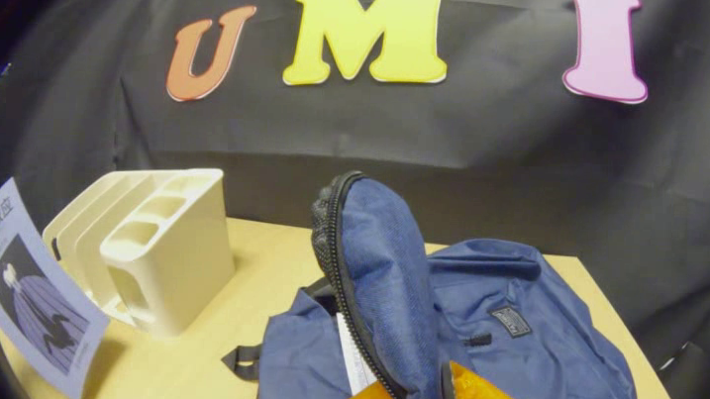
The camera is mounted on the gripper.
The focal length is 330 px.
how far away is the blue schoolbag @ (x=513, y=341) from the camera in this shot
(in cm) Roughly is fine. Say it as you would aloud.
Twenty-eight centimetres.
Depth estimate for the spot at (x=605, y=78), please. (in cm) Roughly is fine. Say it as you would aloud.
Thirty-nine centimetres.
the depth at the spot at (x=348, y=284)? (in cm) Roughly is fine. Say it as you would aloud.
Fourteen centimetres.
how far is the spot at (x=605, y=78) from the blue schoolbag @ (x=513, y=341) in real life
(in cm) Roughly is fine. Say it as you would aloud.
Forty-nine centimetres.
Camera-to-spot at (x=222, y=122) range? (in cm) Roughly is fine. Say it as you would aloud.
Seventy-six centimetres.
